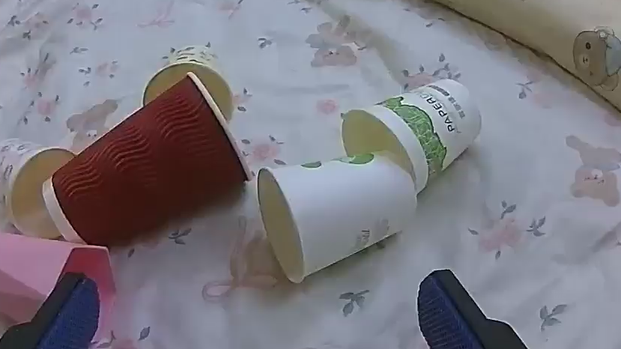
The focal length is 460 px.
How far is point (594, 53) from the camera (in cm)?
30.3
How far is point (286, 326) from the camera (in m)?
0.258
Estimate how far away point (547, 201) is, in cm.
27.2
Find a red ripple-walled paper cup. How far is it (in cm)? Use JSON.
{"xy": [165, 163], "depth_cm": 28.2}
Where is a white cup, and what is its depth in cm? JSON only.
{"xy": [320, 210], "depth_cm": 24.1}
